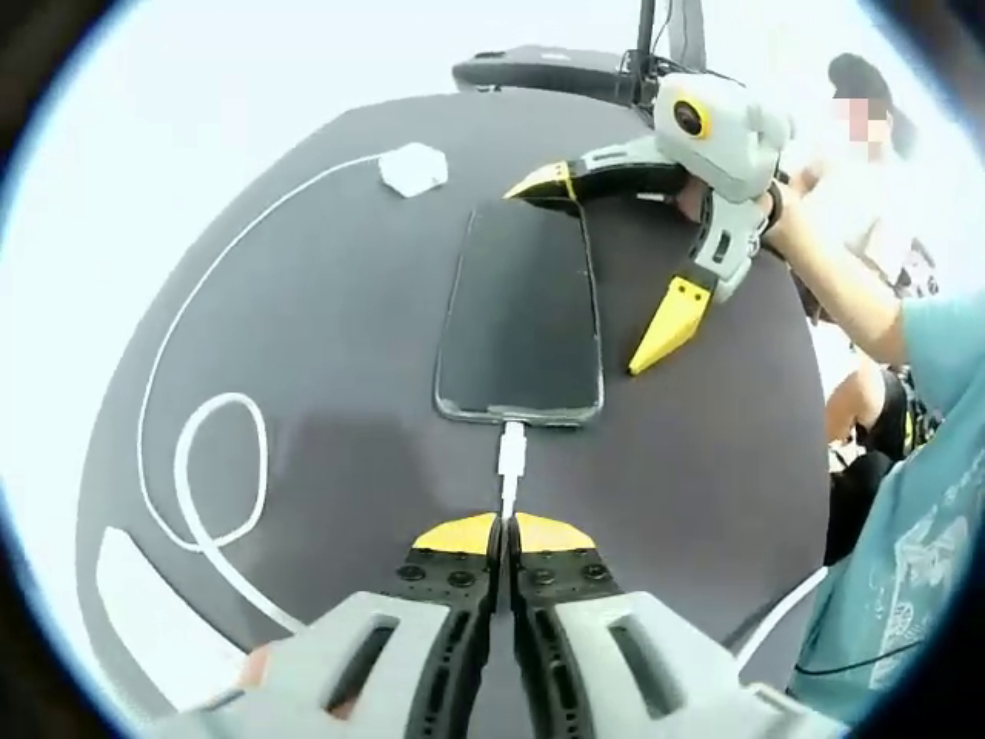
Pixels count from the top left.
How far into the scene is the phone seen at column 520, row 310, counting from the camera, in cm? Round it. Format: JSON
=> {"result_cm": 17}
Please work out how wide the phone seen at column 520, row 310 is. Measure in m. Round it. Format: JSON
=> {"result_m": 0.08}
